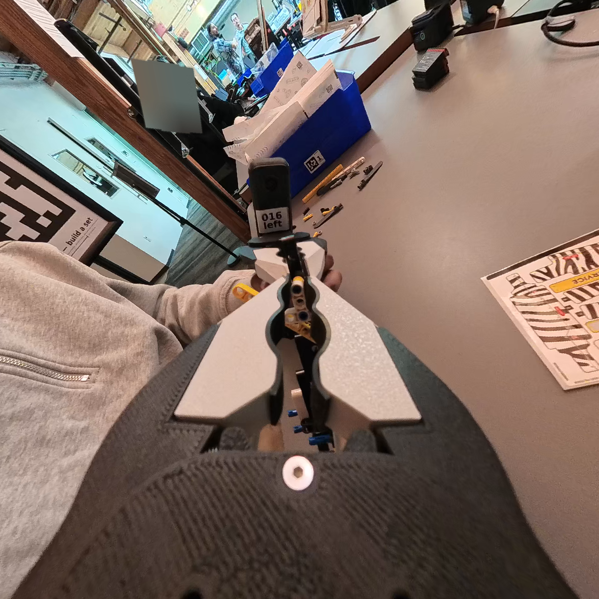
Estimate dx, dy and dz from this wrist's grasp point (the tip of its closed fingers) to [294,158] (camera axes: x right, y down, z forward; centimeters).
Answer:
(-1.2, -28.5, 37.9)

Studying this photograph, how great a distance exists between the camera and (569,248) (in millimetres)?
201

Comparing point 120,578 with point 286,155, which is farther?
point 286,155

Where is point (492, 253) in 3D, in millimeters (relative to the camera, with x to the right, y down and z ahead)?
(182, -44, 237)

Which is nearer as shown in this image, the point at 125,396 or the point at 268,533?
the point at 268,533

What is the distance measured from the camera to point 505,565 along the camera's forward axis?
3.9cm

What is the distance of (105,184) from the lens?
4.068m

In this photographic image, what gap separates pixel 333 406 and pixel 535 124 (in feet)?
1.311

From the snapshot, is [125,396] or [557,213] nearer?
[557,213]

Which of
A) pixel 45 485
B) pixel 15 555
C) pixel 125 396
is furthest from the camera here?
pixel 125 396

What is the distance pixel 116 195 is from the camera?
400.9 centimetres

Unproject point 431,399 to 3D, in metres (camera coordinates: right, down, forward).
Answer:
(0.036, 0.027, 0.068)

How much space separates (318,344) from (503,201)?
0.278 m

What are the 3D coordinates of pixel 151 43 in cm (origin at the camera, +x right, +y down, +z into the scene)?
(-254.5, -439.7, 431.2)

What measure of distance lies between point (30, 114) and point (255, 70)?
171.48 inches

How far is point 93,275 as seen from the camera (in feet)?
1.178

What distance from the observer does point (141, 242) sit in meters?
3.858

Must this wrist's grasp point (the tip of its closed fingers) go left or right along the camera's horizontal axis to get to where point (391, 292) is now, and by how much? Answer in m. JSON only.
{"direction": "right", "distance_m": 0.104}

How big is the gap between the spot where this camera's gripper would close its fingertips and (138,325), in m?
0.285

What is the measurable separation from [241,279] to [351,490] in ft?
1.184

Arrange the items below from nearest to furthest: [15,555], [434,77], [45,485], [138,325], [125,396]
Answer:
1. [15,555]
2. [45,485]
3. [125,396]
4. [138,325]
5. [434,77]

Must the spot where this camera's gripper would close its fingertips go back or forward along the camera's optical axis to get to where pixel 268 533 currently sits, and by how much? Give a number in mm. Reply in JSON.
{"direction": "back", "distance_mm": 110}

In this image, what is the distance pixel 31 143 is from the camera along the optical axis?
337.3 cm

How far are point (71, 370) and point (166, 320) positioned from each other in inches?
5.89

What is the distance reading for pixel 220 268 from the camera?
104.63 inches

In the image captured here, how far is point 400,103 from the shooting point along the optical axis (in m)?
0.504

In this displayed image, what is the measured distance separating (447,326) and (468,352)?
29mm
